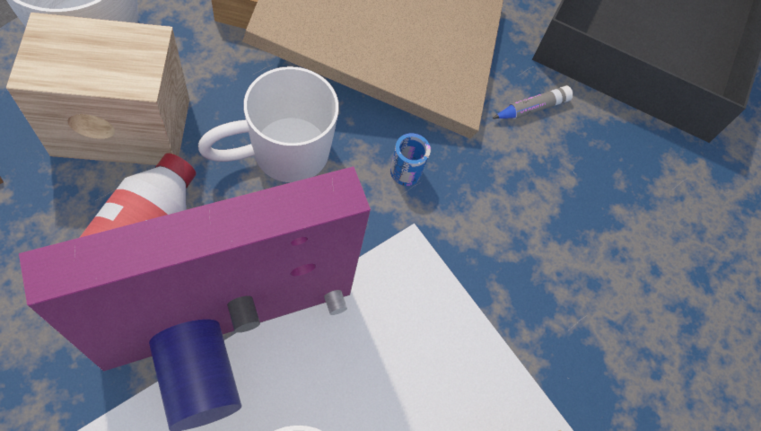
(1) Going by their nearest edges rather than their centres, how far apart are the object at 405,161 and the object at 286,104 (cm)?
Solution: ~5.3 cm.
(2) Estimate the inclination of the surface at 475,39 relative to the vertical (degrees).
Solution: ~75 degrees.
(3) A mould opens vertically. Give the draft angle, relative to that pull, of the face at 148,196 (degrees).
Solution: ~78 degrees.
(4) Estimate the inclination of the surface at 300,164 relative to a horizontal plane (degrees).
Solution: ~86 degrees.
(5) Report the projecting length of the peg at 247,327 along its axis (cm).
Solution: ~2.0 cm.
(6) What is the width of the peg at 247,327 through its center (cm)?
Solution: ~1.8 cm.
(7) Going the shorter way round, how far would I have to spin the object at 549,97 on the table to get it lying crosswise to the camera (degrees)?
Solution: ~24 degrees.
